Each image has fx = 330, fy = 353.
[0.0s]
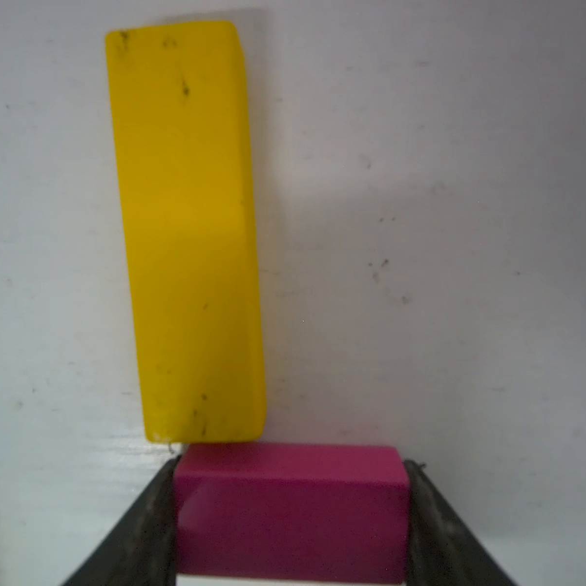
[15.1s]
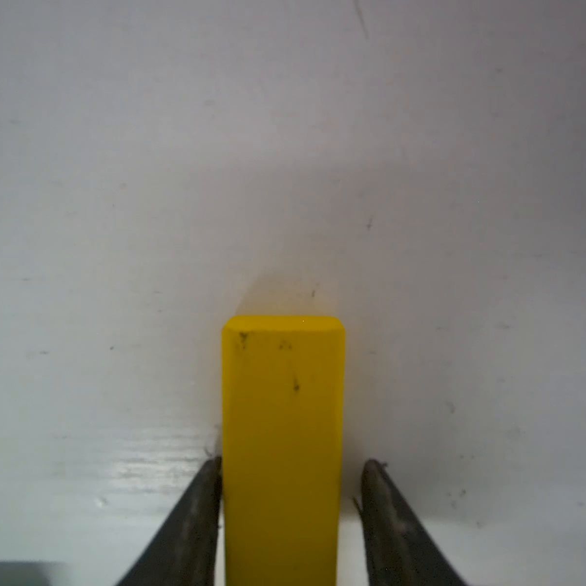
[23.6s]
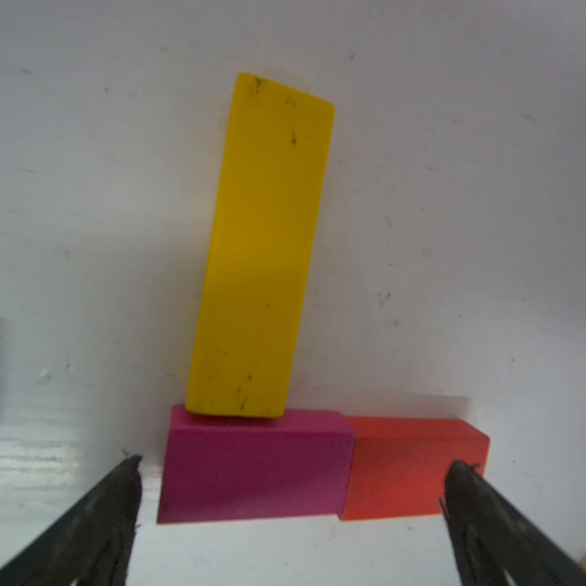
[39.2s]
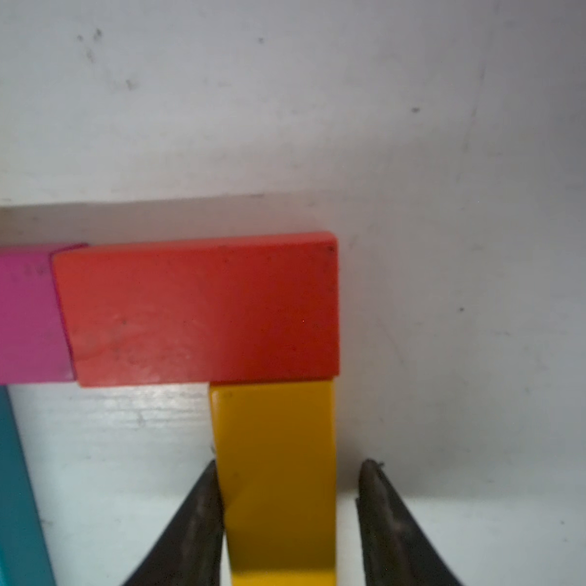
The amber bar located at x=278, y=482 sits 0.016 m from the gripper's fingertips.
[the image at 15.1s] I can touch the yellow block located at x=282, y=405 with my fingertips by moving 0.005 m left, 0.031 m up and 0.004 m back.
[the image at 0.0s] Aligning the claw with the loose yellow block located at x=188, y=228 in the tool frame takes 0.027 m left and 0.066 m up.
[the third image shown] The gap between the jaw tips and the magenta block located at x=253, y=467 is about 0.018 m.
